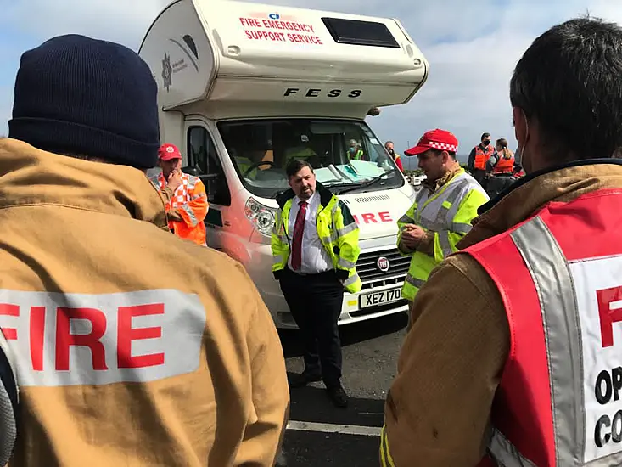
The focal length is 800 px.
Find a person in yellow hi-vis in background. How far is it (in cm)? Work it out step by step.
Position in the image: (436, 209)
Edge pixels: (411, 321), (451, 134)
Span in pixels = √((451 − 411)² + (321 − 134)²) = 191 px
Physical span ≈ 117.7 cm
Depth = focal length × physical span / span in pixels = 800 × 117.7 / 191 = 493.0 cm
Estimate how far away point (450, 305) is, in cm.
286.9
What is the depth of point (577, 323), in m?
2.83
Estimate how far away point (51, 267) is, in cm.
269.9
